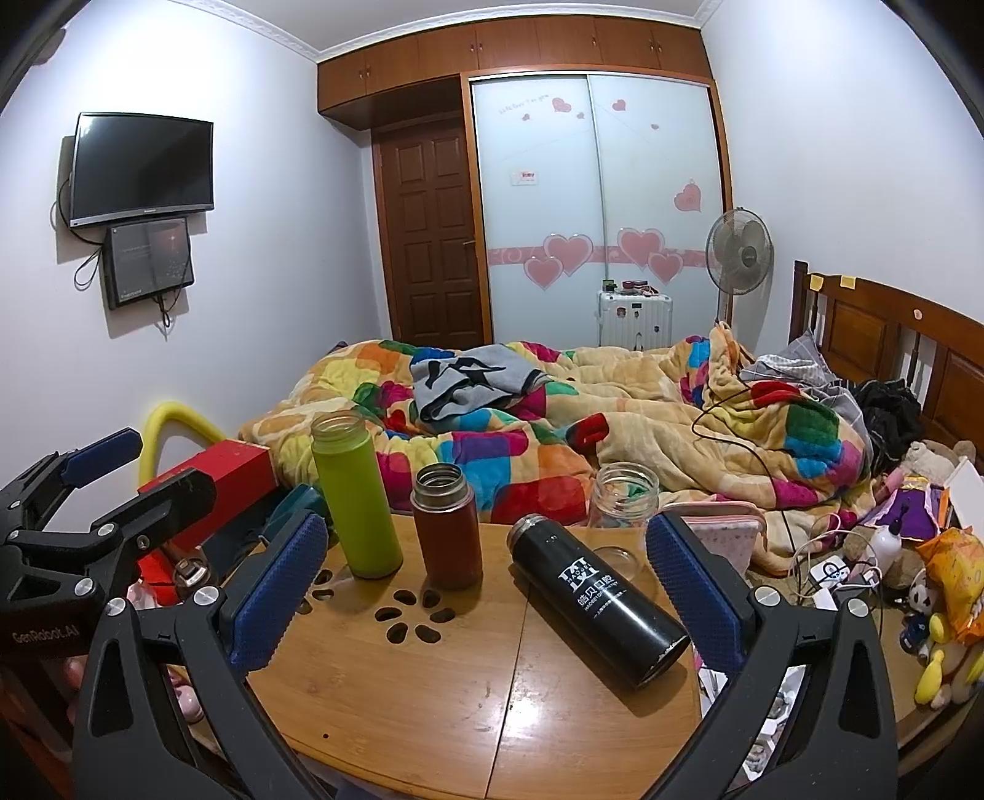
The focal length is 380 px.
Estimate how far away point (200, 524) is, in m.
0.520
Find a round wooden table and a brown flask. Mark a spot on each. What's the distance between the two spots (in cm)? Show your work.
Round wooden table: pixel (430, 707), depth: about 23.6 cm
Brown flask: pixel (445, 528), depth: about 33.2 cm
Gap across the image: about 13.4 cm
Depth gap = 33.2 - 23.6 = 9.6 cm
Total distance = sqrt(gap across the image^2 + depth gap^2) = sqrt(13.4^2 + 9.6^2) = 16.5 cm
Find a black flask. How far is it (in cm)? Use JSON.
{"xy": [599, 605], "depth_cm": 26.7}
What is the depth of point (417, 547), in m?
0.434
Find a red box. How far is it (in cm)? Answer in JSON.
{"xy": [234, 474], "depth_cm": 60.5}
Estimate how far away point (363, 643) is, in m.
0.299
